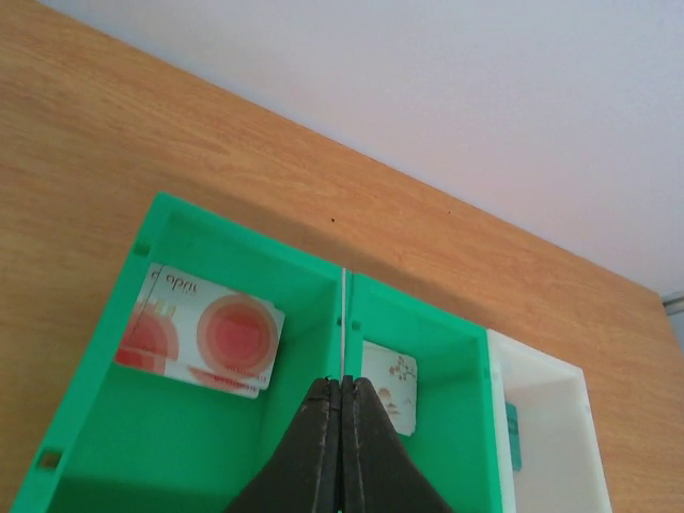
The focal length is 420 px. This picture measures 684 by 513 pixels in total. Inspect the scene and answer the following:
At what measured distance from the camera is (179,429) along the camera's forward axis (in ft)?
0.79

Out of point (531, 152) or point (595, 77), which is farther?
point (531, 152)

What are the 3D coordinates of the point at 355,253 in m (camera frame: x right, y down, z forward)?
(0.015, 0.000, 0.379)

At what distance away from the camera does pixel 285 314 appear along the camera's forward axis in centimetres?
29.1

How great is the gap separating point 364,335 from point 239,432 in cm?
11.2

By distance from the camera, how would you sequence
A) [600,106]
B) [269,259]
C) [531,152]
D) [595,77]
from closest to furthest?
1. [269,259]
2. [595,77]
3. [600,106]
4. [531,152]

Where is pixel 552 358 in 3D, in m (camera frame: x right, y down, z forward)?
(0.176, 0.087, 0.342)

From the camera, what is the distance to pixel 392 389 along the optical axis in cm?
31.8

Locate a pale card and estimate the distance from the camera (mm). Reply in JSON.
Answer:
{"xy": [390, 386], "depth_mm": 317}

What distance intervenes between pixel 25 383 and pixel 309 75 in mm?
300

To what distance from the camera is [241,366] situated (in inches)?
10.20

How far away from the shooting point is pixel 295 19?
0.32 m

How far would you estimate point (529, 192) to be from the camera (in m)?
0.50

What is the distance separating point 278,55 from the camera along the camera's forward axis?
0.34 metres

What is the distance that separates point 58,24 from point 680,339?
3.208ft

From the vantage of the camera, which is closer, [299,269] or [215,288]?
[299,269]

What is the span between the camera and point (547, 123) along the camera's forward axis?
39.8 cm

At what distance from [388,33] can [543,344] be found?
1.235 ft
